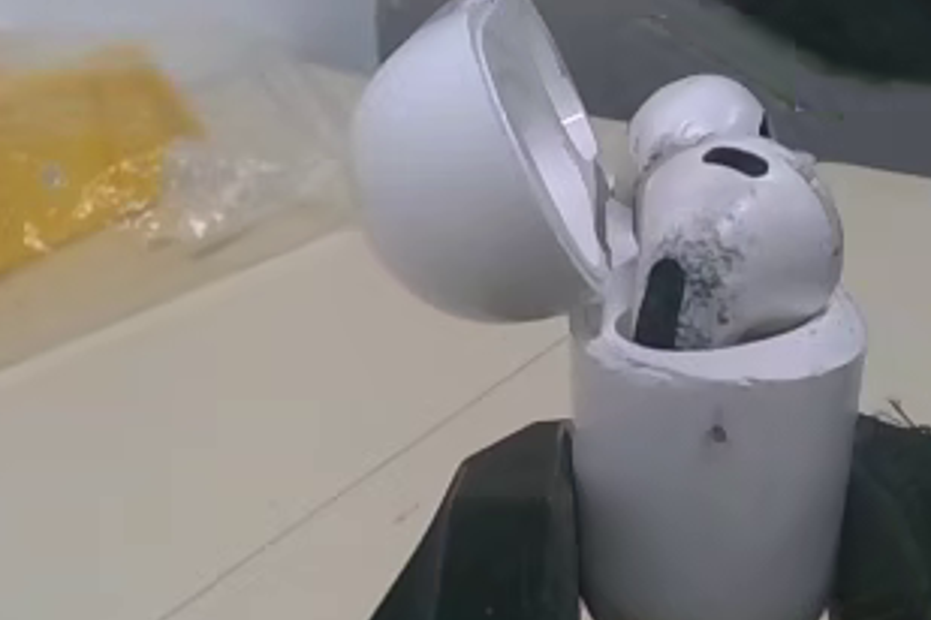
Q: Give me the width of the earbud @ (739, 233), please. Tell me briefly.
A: 1.3 centimetres or so.
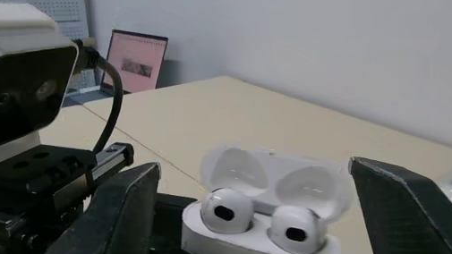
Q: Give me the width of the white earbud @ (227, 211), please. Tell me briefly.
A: 1.8 centimetres or so.
